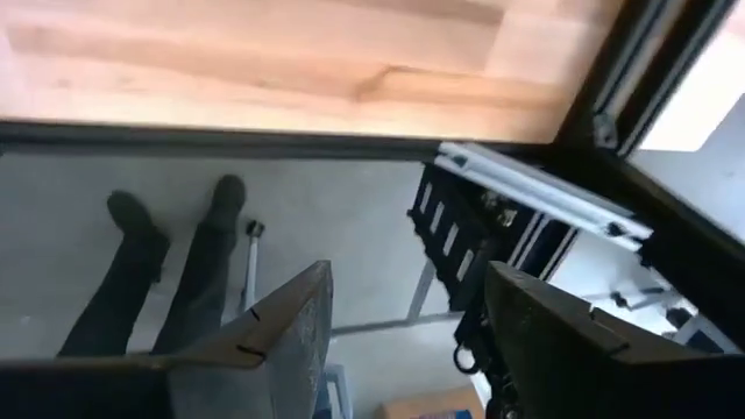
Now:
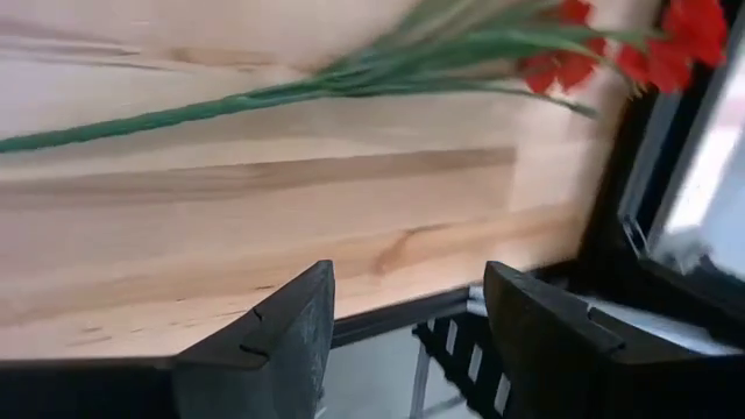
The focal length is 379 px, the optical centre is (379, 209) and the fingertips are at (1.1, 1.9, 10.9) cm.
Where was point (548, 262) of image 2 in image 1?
[524, 141]
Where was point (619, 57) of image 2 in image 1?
out of view
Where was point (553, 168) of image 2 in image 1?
[540, 42]
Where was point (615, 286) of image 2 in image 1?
[581, 176]
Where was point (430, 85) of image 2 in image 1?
out of view
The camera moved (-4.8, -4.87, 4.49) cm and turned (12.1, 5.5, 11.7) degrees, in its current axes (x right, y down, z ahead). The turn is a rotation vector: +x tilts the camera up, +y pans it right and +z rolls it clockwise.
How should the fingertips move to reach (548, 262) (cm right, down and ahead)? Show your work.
In image 1: (524, 141)
Lens distortion: small
Without the rotation = (524, 141) rotated by (-12.1, -5.5, -11.7) degrees = (473, 199)
Parallax in x = 473 − 548 = -75 px
Pixels from centre = 473 − 379 = 94 px
Depth = (focal length × move right − pixels from centre × move ahead) ÷ parallax = (379 × (-4.8) − 94 × 4.49) ÷ (-75) = (-1819.2 − 422.06) ÷ (-75) = -2241.26 ÷ (-75) = 29.9 cm
Right of the camera = (x − centre x) × depth ÷ focal length = (548 − 379) × 29.9 ÷ 379 = 13.3 cm
Down from the camera = (y − centre y) × depth ÷ focal length = (262 − 209) × 29.9 ÷ 379 = 4.2 cm
Offset = (right, down, depth) − fingertips = (13.3, 4.2, 29.9) − (1.1, 1.9, 10.9) = (12.2, 2.3, 19.0) cm
Between the fingers? no
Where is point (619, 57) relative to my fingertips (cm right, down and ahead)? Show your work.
In image 1: out of view, so can't triangulate
Depth by eye ≈ 17.5 cm
Right of the camera = (x − centre x) × depth ÷ focal length = (619 − 379) × 17.5 ÷ 379 = 11.1 cm
Down from the camera = (y − centre y) × depth ÷ focal length = (57 − 209) × 17.5 ÷ 379 = -7.0 cm
Offset = (right, down, depth) − fingertips = (11.1, -7.0, 17.5) − (1.1, 1.9, 10.9) = (10.0, -8.9, 6.6) cm
Between the fingers? no
